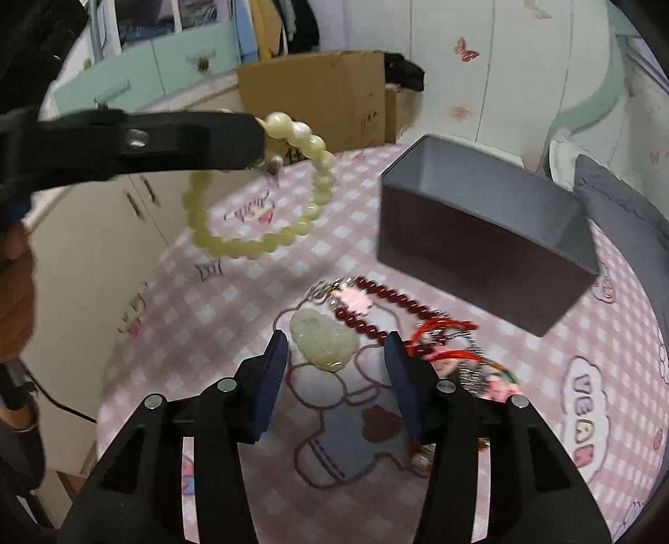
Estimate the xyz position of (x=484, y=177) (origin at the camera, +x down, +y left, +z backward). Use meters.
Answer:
(-0.077, -0.122, -0.172)

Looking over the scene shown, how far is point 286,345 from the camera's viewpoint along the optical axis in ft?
0.383

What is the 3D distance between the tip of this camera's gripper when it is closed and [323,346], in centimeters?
0.8

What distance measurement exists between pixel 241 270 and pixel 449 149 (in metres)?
0.189

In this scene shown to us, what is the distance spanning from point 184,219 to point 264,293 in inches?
31.82

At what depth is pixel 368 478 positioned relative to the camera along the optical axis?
0.096 m

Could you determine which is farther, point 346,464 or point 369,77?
point 369,77

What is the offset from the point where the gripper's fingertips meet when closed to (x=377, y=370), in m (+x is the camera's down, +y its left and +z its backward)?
(0.017, -0.023, -0.005)

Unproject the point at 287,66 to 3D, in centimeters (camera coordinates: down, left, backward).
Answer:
(-61.8, 13.6, -58.6)

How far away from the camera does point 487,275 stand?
0.132 m

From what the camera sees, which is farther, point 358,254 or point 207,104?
point 207,104

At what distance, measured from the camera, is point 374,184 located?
0.249 metres

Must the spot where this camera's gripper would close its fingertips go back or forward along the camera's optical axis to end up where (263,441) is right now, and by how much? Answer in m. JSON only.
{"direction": "back", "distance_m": 0.019}

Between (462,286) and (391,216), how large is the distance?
62 millimetres

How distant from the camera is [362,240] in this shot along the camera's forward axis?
0.651 ft

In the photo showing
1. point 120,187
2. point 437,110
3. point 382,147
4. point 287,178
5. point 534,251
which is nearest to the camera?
point 534,251

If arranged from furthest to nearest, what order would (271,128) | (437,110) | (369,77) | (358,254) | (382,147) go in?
(437,110)
(369,77)
(382,147)
(358,254)
(271,128)

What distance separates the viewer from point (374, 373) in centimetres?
13.3

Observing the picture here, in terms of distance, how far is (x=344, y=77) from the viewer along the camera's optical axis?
1.847 feet

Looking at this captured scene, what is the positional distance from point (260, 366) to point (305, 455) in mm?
61

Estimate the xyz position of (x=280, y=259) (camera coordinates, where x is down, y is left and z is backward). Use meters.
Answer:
(-0.010, 0.039, -0.192)

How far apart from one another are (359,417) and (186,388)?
104 mm

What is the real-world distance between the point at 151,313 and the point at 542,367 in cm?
28.5

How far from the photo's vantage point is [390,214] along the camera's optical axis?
14.8cm

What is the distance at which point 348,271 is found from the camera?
0.180 m

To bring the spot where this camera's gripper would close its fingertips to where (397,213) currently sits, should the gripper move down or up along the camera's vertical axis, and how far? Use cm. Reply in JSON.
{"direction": "up", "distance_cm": 7.1}

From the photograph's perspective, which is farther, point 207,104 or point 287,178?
point 207,104
